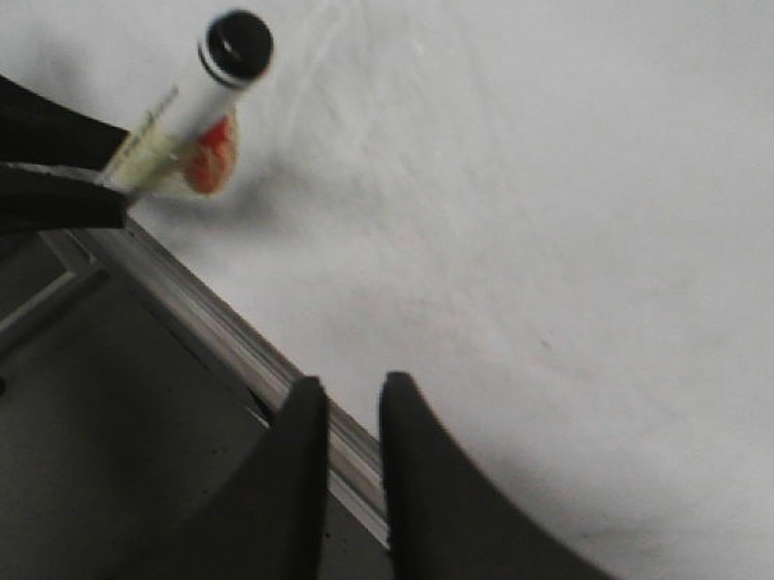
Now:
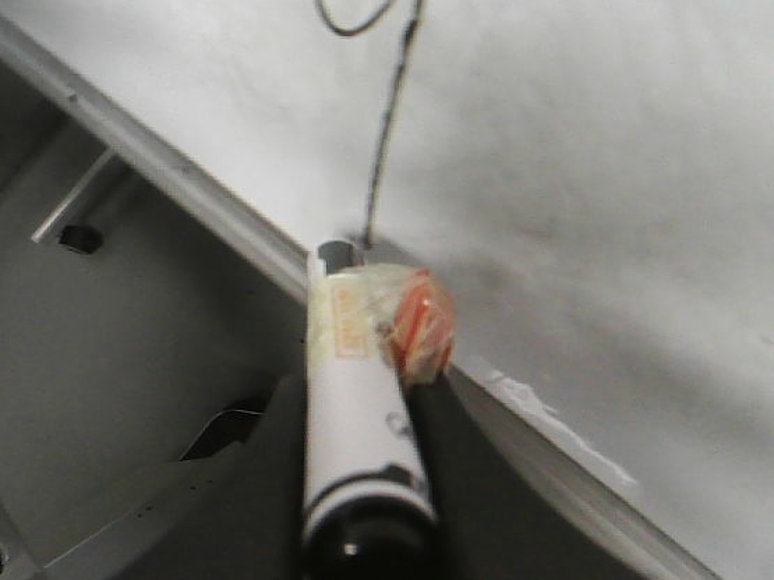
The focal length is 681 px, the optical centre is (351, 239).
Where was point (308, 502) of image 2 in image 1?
on the gripper
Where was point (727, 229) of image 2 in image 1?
[521, 265]
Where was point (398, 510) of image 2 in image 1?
on the gripper
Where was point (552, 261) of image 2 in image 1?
[410, 296]
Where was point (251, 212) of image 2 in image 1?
[183, 268]
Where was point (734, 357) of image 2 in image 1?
[529, 367]
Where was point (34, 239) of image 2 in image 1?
out of view
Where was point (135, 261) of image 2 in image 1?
[35, 414]
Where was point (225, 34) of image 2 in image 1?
hidden
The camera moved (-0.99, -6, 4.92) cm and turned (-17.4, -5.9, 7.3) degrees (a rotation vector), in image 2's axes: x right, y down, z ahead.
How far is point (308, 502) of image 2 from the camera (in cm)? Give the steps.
Same point in image 1: it moves with the camera, so can't triangulate
Depth by eye ≈ 7.7 cm
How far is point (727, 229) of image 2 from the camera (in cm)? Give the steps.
Same point in image 1: (521, 265)
Lens distortion: small
Without the rotation = (521, 265) rotated by (17.4, 5.9, -7.3) degrees = (595, 23)
Disparity in y = 23 - 229 = -206 px
Pixels from centre = 23 - 239 = -216 px
Depth = (focal length * move down - pixels from centre * move ahead) / disparity = (681 * (-6) - (-216) * 4.92) / (-206) = (-4086 - (-1062.72)) / (-206) = -3023.28 / (-206) = 14.7 cm
